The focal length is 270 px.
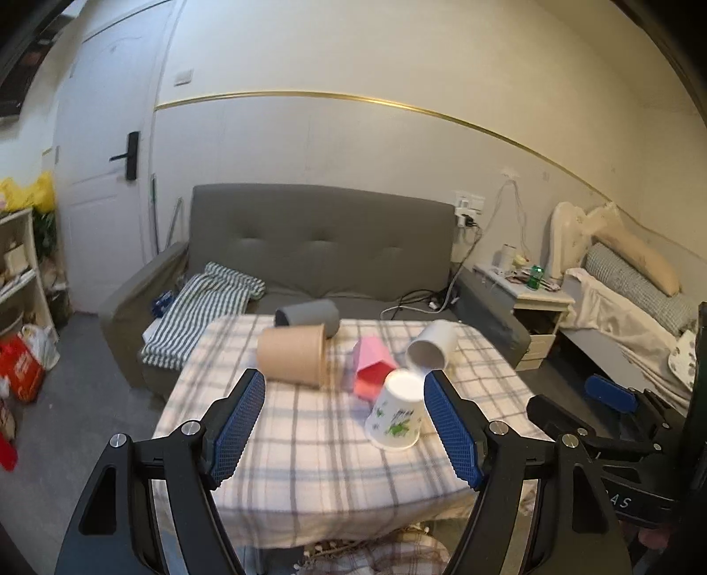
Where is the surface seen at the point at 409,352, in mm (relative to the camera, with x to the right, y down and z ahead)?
(107, 80, 428)

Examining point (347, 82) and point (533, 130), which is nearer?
point (347, 82)

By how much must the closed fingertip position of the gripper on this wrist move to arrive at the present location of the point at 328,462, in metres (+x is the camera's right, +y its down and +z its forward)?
(-0.017, 0.142, 0.134)

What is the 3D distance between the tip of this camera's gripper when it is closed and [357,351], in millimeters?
281

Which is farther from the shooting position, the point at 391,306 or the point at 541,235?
the point at 541,235

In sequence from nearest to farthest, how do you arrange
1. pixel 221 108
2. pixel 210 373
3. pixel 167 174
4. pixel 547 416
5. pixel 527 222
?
pixel 547 416
pixel 210 373
pixel 221 108
pixel 167 174
pixel 527 222

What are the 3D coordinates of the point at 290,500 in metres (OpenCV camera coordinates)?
(-0.052, 0.196, 0.215)

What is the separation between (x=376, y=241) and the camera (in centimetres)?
108.4

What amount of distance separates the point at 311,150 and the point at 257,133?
0.249m

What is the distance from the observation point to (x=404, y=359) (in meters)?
0.458

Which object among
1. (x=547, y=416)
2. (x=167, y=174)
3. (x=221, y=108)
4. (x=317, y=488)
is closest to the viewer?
(x=547, y=416)

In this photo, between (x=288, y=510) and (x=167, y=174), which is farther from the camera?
(x=167, y=174)

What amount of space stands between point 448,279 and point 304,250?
2.103 feet

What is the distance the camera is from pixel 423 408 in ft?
0.902

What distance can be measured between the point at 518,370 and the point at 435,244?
0.835m

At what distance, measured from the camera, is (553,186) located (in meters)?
1.122

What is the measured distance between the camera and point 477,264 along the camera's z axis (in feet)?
4.299

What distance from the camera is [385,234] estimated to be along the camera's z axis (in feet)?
3.542

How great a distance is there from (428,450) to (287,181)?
43.14 inches

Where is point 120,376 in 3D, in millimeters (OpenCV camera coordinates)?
(-982, 323, 868)

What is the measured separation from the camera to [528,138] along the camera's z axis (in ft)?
3.287

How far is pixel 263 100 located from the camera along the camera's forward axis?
87.9 cm

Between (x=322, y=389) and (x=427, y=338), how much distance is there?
175mm

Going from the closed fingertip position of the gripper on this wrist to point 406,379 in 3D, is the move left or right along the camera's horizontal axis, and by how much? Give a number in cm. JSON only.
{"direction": "right", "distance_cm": 7.1}

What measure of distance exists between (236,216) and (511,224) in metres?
1.355

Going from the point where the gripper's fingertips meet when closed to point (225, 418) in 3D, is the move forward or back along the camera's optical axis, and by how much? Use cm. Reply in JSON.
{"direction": "back", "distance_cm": 5.2}

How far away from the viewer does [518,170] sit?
108.8 centimetres
